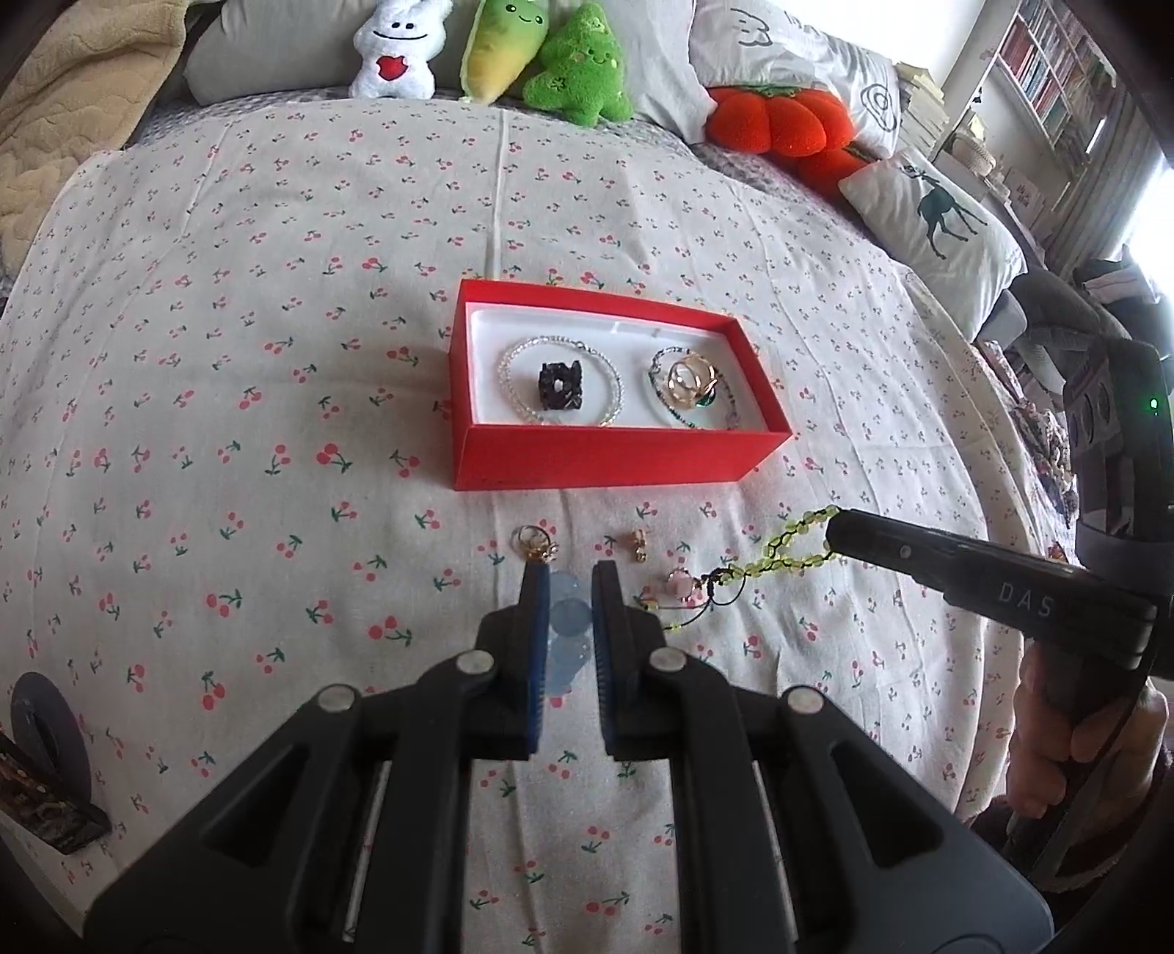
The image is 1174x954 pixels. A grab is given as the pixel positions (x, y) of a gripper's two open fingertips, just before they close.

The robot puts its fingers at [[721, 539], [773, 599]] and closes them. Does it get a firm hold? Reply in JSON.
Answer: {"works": true}

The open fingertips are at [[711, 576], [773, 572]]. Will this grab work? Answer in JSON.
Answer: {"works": true}

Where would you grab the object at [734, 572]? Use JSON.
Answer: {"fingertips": [[693, 571], [786, 574]]}

